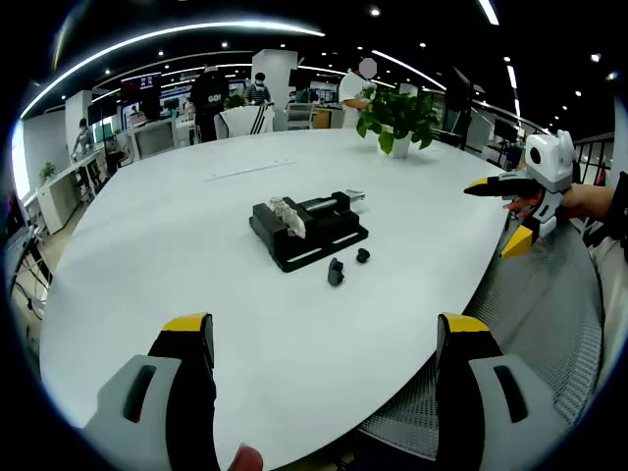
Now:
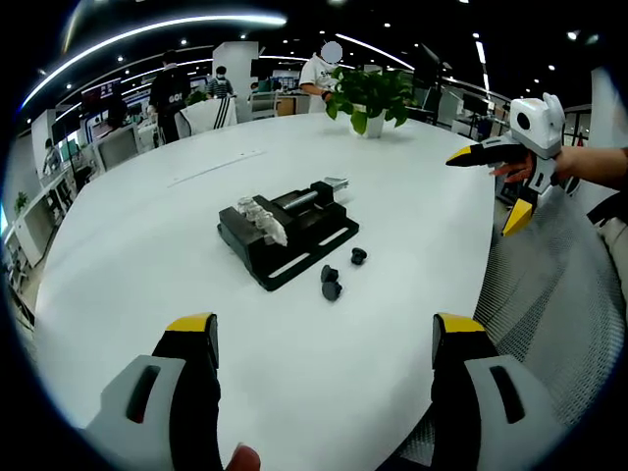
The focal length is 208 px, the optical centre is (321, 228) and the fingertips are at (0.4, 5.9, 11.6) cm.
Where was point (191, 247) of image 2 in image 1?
[223, 233]
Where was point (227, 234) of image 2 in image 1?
[257, 224]
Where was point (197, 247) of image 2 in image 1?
[226, 235]
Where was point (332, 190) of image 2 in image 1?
[349, 200]
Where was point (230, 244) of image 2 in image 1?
[258, 233]
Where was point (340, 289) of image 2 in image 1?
[342, 278]
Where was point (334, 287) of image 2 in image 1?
[337, 275]
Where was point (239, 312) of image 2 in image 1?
[257, 290]
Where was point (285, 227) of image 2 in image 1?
[305, 223]
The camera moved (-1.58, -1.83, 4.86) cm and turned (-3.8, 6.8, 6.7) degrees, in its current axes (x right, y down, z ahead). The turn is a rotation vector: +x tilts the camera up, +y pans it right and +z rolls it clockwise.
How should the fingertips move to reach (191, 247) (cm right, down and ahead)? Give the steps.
In image 1: (223, 233)
Lens distortion: too large to triangulate
Estimated depth ≈ 23.9 cm
Right of the camera ≈ -17.4 cm
Down from the camera ≈ 2.7 cm
From the fingertips = (right, down, depth) - fingertips = (-17.4, 2.7, 23.9) - (0.4, 5.9, 11.6) = (-17.8, -3.2, 12.3) cm
Between the fingers? no
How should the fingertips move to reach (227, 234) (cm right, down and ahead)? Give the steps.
In image 1: (257, 224)
Lens distortion: small
Without the rotation = (257, 224) rotated by (3.8, -6.8, -6.7) degrees = (228, 219)
Parallax in y = 219 - 234 = -15 px
Pixels from centre = 219 - 228 = -9 px
Depth = (focal length · move down - pixels from centre · move ahead) / parallax = (208 · (-1.83) - (-9) · 4.86) / (-15) = (-380.64 - (-43.74)) / (-15) = -336.9 / (-15) = 22.5 cm
Right of the camera ≈ -11.0 cm
Down from the camera ≈ 0.7 cm
From the fingertips = (right, down, depth) - fingertips = (-11.0, 0.7, 22.5) - (0.4, 5.9, 11.6) = (-11.4, -5.2, 10.9) cm
Between the fingers? no
